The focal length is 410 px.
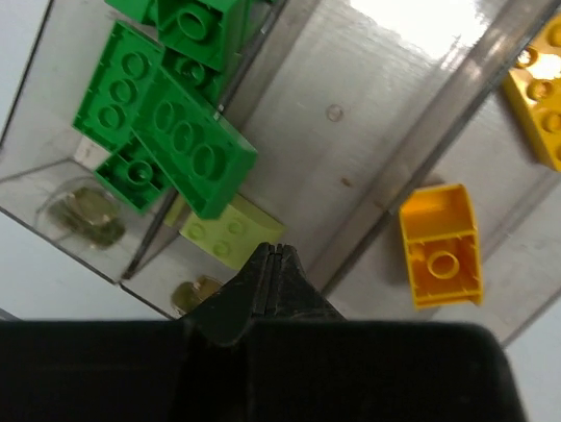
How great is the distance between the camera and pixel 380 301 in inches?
9.57

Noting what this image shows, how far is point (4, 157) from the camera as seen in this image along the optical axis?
189 millimetres

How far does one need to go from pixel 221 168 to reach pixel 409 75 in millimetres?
113

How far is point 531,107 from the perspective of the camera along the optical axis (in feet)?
0.58

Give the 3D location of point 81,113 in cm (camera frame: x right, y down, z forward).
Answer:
(-10.7, -5.3, 22.2)

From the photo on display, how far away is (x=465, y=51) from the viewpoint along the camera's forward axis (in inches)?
7.57

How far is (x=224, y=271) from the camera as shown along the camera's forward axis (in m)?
0.23

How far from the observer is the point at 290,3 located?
0.635 ft

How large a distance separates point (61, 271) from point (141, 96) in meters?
0.14

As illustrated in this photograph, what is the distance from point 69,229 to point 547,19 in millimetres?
215

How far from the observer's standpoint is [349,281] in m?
0.24

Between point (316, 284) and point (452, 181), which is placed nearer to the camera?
point (452, 181)

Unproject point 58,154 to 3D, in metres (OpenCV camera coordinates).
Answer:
(-0.124, -0.032, 0.231)

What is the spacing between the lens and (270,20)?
0.15m

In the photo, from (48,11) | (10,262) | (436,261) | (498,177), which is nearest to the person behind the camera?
(48,11)

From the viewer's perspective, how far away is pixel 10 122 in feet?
0.59

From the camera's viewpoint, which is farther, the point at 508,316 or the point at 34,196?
the point at 508,316

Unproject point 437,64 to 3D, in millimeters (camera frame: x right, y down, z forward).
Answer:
(77, -72, 197)

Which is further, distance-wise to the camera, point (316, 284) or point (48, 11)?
point (316, 284)

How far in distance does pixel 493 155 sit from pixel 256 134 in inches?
4.91

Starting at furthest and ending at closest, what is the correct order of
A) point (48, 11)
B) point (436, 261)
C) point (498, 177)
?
point (498, 177)
point (436, 261)
point (48, 11)

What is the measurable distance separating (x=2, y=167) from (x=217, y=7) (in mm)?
126

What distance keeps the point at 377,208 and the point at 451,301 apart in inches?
2.46
